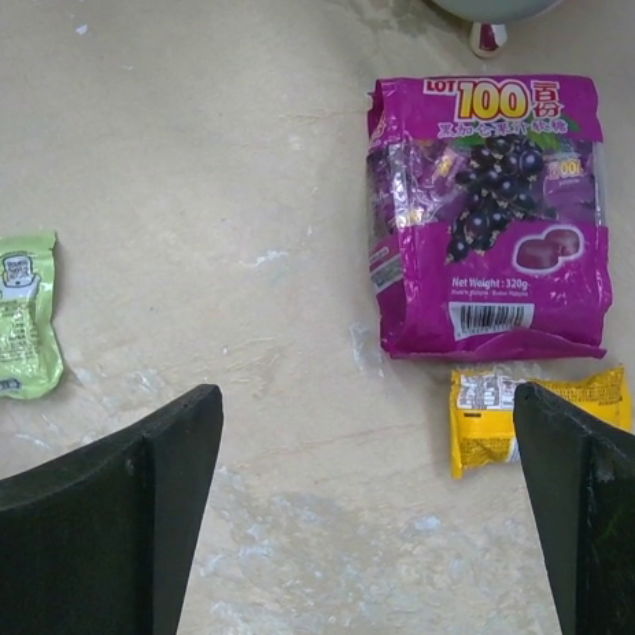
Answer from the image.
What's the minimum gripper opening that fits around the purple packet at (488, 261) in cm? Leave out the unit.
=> 13
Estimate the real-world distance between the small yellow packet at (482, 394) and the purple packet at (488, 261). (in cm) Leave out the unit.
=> 8
